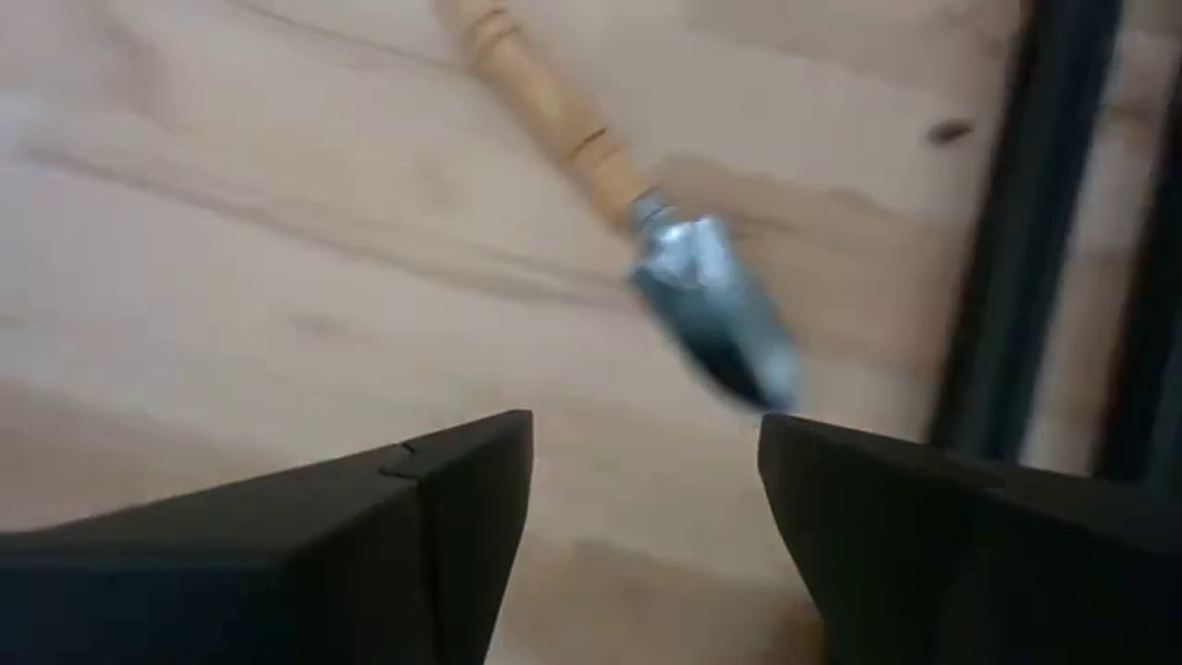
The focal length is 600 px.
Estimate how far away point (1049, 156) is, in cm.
19.8
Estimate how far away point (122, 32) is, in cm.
21.6
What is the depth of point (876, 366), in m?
0.198
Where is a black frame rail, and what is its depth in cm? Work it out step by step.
Position in the image: (1013, 222)
Edge pixels: (982, 213), (1068, 233)
Span in pixels = √((1068 − 982)² + (233 − 213)²) = 88 px
True span ≈ 2.8 cm
Distance = focal length × true span / span in pixels = 600 × 2.8 / 88 = 19.1 cm
